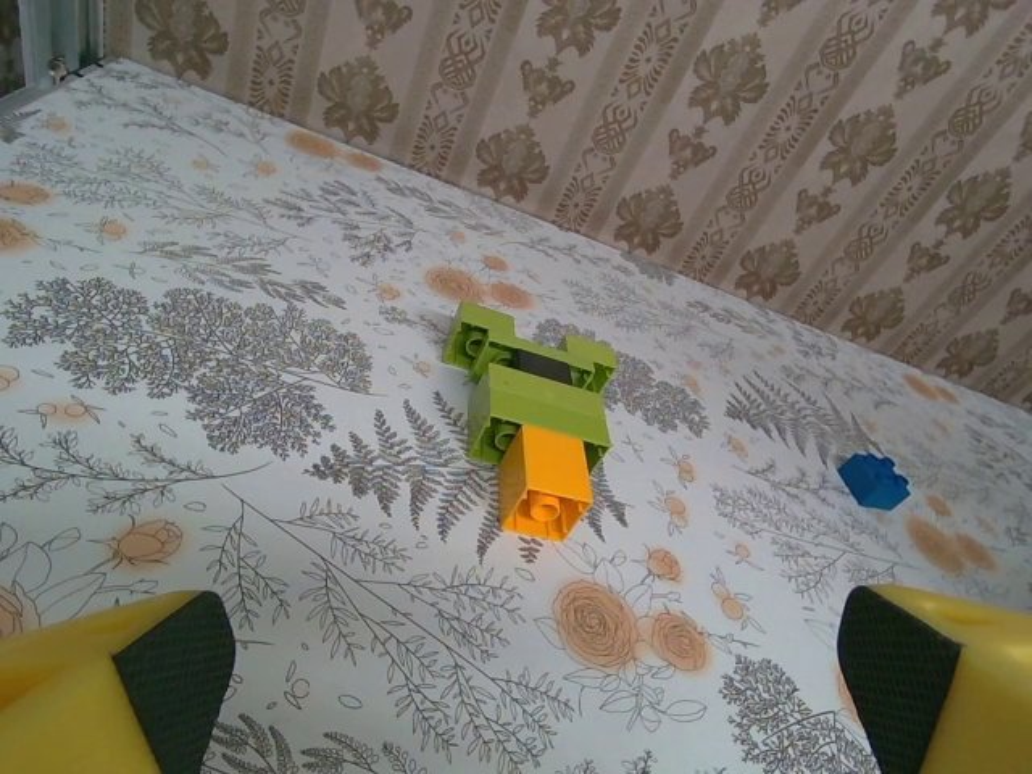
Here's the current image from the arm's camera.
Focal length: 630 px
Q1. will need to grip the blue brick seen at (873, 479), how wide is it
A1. 4.2 cm

